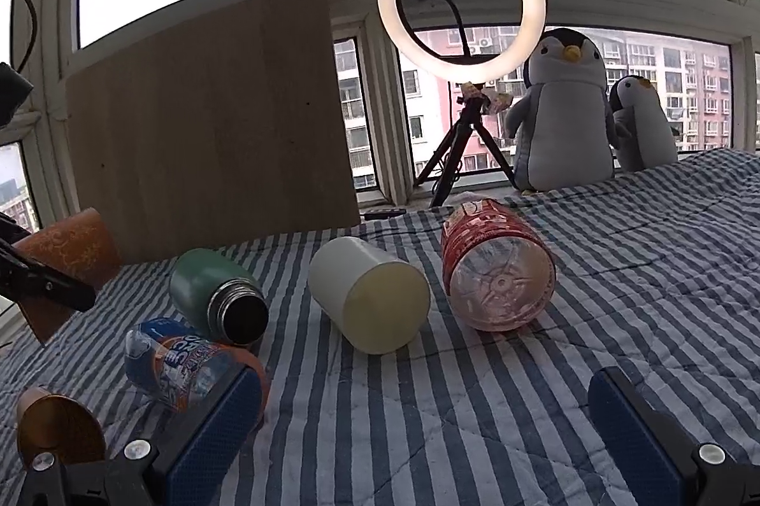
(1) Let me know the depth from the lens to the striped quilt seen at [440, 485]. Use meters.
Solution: 0.181 meters
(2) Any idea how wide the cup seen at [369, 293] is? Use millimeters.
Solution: 68 millimeters
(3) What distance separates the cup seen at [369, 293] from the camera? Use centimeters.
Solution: 27.9 centimeters
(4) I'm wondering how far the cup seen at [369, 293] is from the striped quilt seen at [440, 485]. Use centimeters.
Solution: 14.4 centimeters
